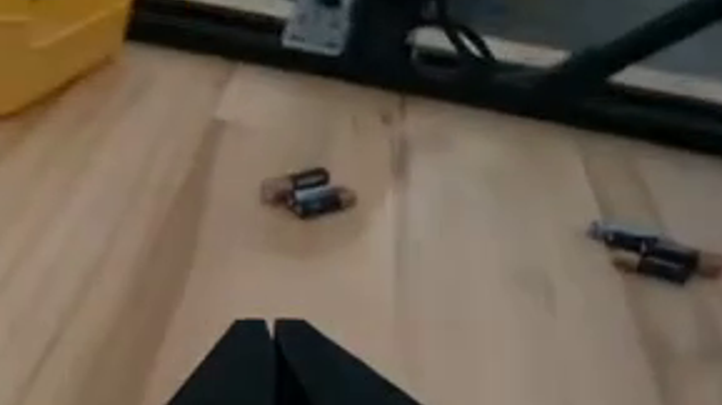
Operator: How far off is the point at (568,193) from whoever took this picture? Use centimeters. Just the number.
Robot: 61.1
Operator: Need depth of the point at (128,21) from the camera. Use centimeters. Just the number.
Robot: 68.1
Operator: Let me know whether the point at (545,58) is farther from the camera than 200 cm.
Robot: no
